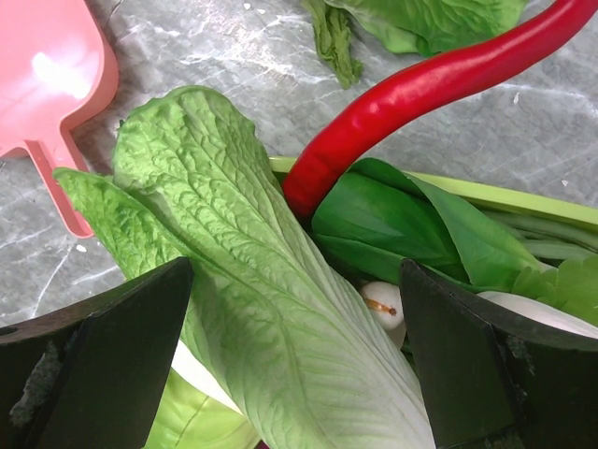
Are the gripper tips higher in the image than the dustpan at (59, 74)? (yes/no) No.
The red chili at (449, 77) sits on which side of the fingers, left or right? The red chili at (449, 77) lies to the gripper's right.
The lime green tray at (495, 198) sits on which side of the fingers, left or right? The lime green tray at (495, 198) lies to the gripper's right.
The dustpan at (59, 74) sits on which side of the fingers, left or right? The dustpan at (59, 74) lies to the gripper's left.
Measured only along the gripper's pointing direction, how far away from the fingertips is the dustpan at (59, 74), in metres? Projected onto the approach axis, the distance from the fingertips to the dustpan at (59, 74) comes to 0.17 m.
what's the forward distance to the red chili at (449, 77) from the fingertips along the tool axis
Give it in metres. The axial distance from the jaws to the red chili at (449, 77) is 0.05 m.
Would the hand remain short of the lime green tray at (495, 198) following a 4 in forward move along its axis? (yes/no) No.
